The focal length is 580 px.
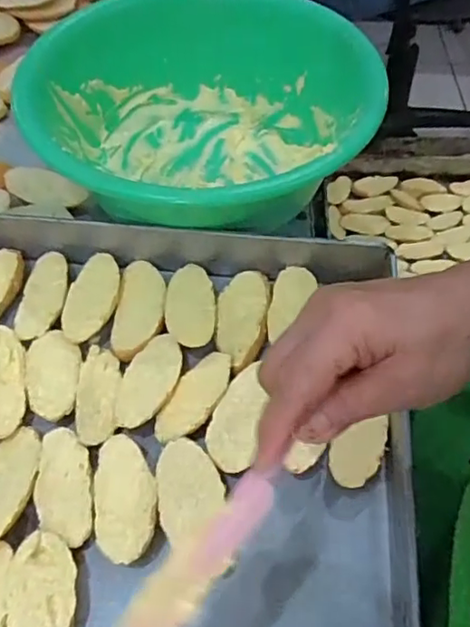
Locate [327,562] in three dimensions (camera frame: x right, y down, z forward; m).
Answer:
(0.059, 0.157, 0.377)

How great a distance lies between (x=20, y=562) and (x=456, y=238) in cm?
87.2

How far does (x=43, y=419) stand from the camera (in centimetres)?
42.1

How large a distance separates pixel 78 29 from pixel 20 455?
1.306ft

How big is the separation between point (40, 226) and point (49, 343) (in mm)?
103

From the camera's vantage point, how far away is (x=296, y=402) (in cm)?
25.6

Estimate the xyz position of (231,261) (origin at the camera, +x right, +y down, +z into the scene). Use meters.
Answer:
(-0.003, -0.045, 0.487)

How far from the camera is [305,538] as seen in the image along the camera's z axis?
38.4 cm

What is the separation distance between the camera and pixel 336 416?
0.266 m

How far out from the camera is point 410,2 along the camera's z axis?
40.22 inches

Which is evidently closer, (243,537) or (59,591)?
(243,537)

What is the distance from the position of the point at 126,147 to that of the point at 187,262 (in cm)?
18.2

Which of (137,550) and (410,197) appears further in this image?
(410,197)

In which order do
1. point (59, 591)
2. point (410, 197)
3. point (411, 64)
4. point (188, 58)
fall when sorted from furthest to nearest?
point (411, 64) → point (410, 197) → point (188, 58) → point (59, 591)

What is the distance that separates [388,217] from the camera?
1.017 metres

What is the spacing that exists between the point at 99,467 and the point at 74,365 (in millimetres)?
82

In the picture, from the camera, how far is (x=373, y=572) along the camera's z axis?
1.214ft

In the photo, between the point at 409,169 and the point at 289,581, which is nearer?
the point at 289,581

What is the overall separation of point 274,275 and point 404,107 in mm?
1065

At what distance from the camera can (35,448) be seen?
0.407 meters

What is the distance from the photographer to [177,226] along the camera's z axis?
464mm

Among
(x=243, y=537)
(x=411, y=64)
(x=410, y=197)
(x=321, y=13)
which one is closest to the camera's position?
(x=243, y=537)

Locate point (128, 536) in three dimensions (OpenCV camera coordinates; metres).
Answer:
(-0.067, 0.139, 0.371)
